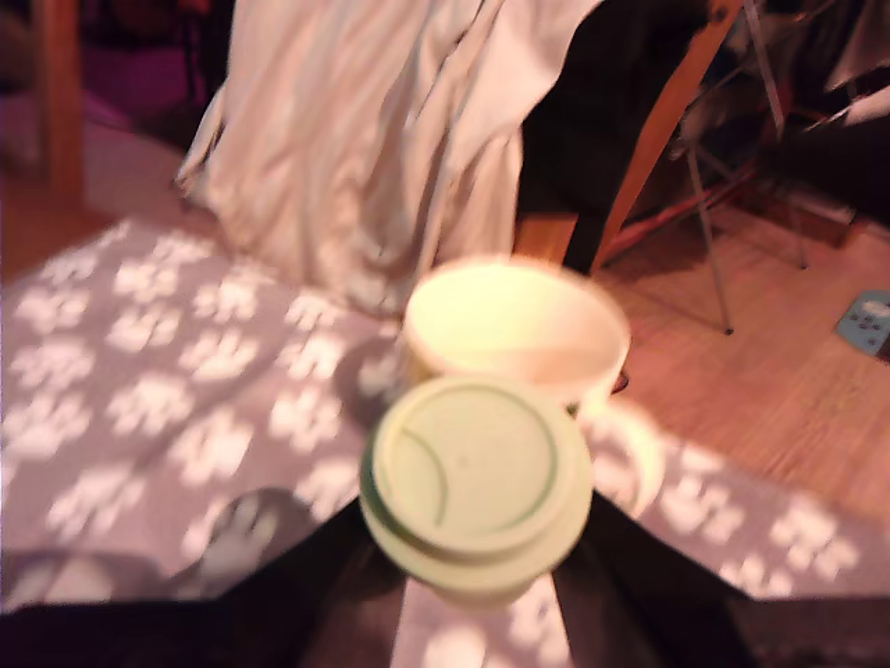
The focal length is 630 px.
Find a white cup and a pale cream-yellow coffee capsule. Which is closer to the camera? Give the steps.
White cup: pixel (513, 317), depth ≈ 26.6 cm
Pale cream-yellow coffee capsule: pixel (479, 482), depth ≈ 8.8 cm
Comparison: 8.8 < 26.6
Closer: pale cream-yellow coffee capsule
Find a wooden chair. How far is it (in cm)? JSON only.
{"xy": [669, 124], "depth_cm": 65.1}
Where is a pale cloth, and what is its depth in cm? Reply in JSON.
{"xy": [376, 138], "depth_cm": 48.6}
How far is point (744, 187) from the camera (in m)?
2.485
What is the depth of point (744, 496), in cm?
28.0
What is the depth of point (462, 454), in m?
0.090
